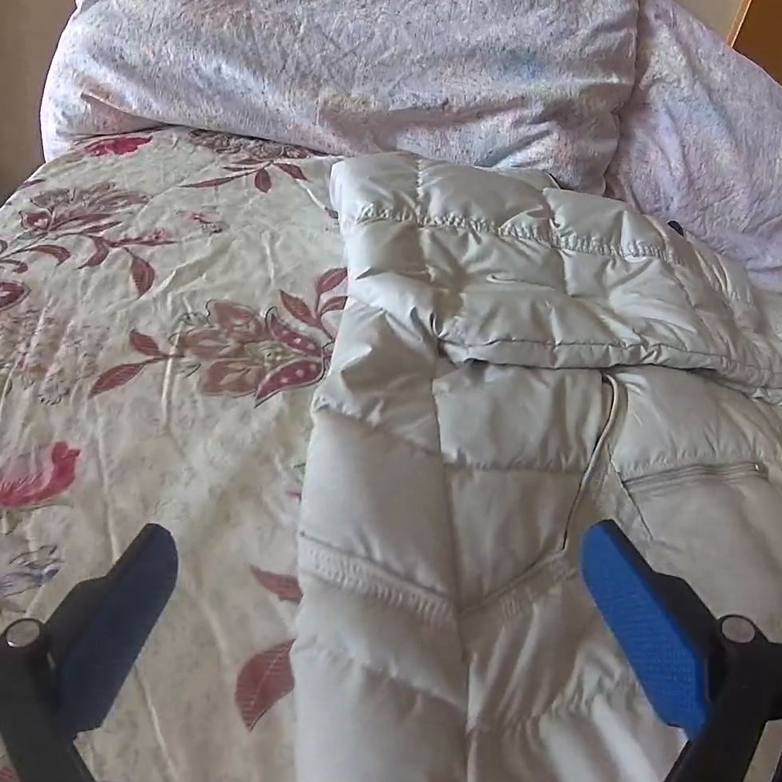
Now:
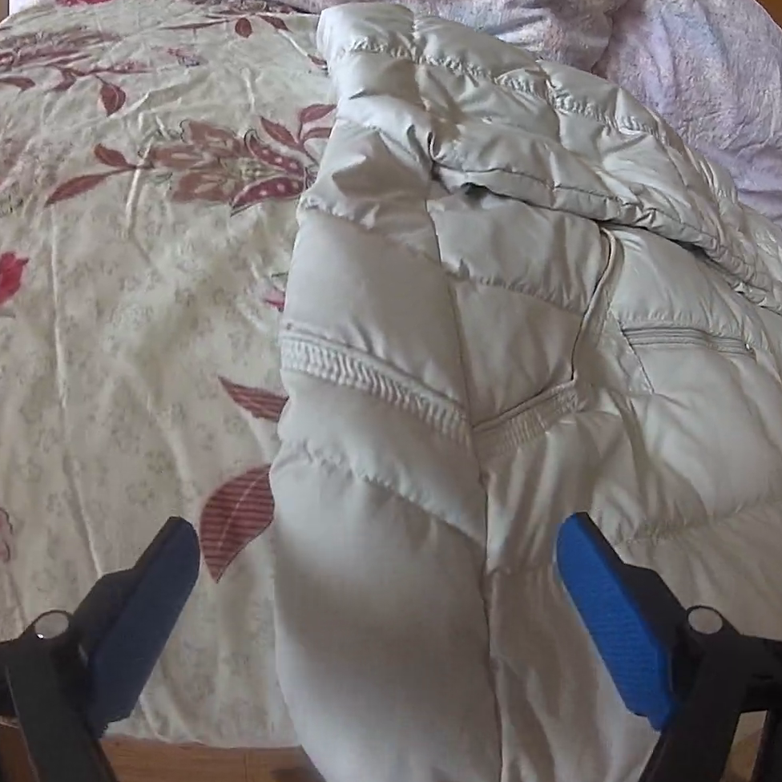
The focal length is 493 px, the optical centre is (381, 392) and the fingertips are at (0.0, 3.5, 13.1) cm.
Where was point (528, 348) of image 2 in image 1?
[518, 529]
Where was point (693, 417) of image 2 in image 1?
[689, 561]
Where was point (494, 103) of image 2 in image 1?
[497, 260]
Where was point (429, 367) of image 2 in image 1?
[420, 567]
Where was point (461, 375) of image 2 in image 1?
[450, 568]
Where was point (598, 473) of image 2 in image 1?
[581, 636]
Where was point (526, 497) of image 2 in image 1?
[506, 668]
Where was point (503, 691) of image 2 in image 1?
out of view
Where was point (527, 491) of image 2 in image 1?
[508, 662]
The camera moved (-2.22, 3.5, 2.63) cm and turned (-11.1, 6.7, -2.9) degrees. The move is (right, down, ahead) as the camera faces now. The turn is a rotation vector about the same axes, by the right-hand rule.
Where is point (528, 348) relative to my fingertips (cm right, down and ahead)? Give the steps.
Same point in image 1: (518, 529)
Lens distortion: too large to triangulate
Estimated depth ≈ 17.3 cm
Right of the camera ≈ 5.3 cm
Down from the camera ≈ -1.6 cm
From the fingertips = (right, down, depth) − fingertips = (5.3, -1.6, 17.3) − (0.0, 3.5, 13.1) = (5.3, -5.1, 4.2) cm
Would closing now pinch that exact spot? no
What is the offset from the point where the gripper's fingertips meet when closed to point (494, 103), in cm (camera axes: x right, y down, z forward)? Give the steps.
Same point in image 1: (497, 260)
Lens distortion: too large to triangulate
Estimated depth ≈ 23.8 cm
Right of the camera ≈ 6.4 cm
Down from the camera ≈ -16.3 cm
From the fingertips = (right, down, depth) − fingertips = (6.4, -16.3, 23.8) − (0.0, 3.5, 13.1) = (6.4, -19.8, 10.7) cm
Would closing now pinch that exact spot? no
